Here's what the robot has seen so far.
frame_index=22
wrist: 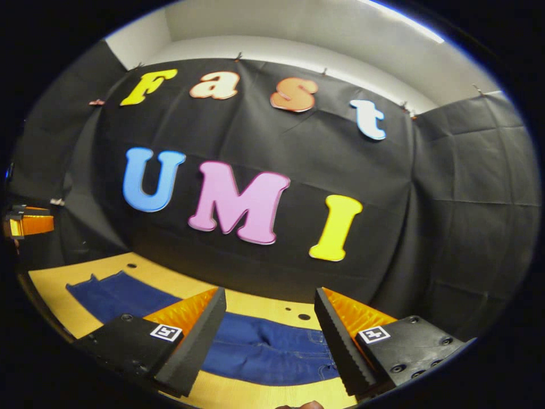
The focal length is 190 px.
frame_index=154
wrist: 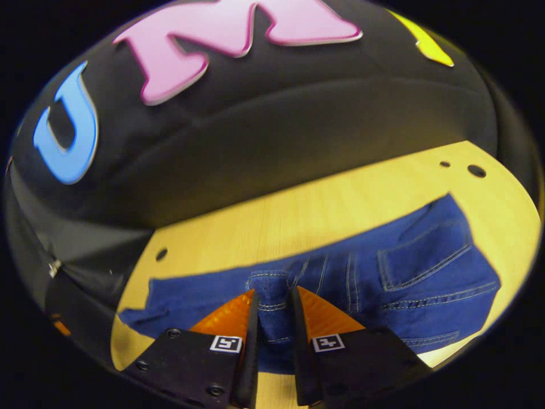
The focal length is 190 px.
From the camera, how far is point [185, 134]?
26.2cm.
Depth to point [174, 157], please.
29.5cm.
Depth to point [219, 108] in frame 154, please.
23.8cm.
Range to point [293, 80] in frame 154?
21.3cm.
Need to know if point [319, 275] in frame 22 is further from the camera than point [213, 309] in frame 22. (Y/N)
Y.
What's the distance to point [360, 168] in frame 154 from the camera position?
39.6cm.
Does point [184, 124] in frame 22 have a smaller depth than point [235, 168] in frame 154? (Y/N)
N.
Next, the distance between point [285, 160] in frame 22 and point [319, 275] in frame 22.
59.7cm.
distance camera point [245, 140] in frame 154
29.5cm.
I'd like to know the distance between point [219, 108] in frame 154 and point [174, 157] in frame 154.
13.5cm.
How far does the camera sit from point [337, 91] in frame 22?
75.6cm.
